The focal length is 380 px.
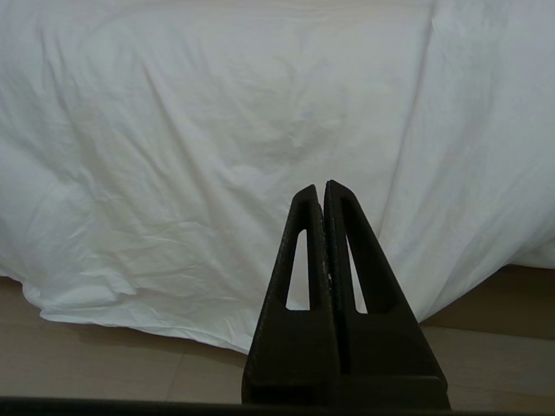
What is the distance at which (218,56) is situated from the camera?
1.601 ft

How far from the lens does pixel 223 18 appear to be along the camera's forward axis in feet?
1.708

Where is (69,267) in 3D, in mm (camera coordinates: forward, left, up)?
(583, 321, -92)

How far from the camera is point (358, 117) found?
0.456 metres

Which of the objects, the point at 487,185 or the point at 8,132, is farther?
the point at 8,132

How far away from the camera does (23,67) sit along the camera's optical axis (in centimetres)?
51.9

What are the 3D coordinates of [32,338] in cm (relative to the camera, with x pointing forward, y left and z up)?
(79.8, 51.9, -27.7)

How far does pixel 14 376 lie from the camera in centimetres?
74.4

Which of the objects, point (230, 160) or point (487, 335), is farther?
point (487, 335)

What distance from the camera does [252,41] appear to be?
49.4 centimetres

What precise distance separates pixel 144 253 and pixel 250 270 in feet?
0.501

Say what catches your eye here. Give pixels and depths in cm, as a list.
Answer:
- duvet [218,144]: 48.0 cm
- floor [62,369]: 74.6 cm

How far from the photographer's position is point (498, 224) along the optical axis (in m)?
0.397

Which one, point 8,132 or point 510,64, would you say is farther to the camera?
point 8,132

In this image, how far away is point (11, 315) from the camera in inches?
32.98

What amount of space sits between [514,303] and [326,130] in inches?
23.43

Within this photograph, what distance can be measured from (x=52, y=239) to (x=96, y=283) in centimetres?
9.2

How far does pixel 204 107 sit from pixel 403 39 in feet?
0.866
